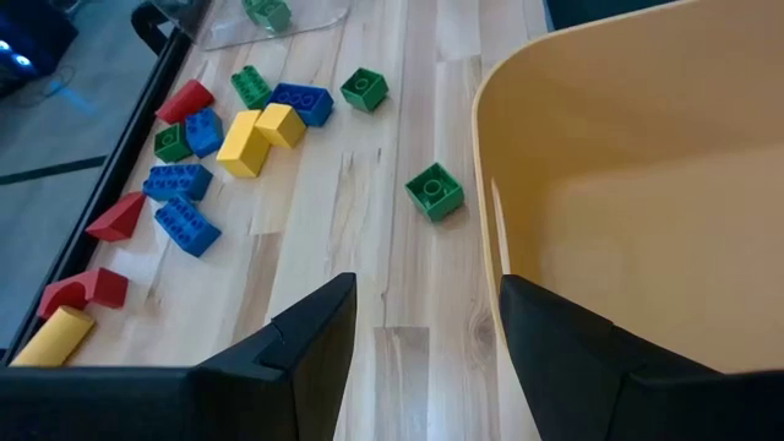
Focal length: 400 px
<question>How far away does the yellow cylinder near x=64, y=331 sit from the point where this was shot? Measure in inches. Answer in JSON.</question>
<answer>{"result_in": 13}</answer>
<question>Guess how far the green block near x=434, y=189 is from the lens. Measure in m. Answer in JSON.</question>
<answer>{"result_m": 0.30}</answer>
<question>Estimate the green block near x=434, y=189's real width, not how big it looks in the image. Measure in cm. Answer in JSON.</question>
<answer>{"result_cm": 3}</answer>
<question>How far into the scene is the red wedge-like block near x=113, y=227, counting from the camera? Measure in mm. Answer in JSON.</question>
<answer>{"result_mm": 385}</answer>
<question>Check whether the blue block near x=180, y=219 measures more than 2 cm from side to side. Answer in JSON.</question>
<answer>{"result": true}</answer>
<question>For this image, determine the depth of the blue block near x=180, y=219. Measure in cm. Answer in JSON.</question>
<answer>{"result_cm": 36}</answer>
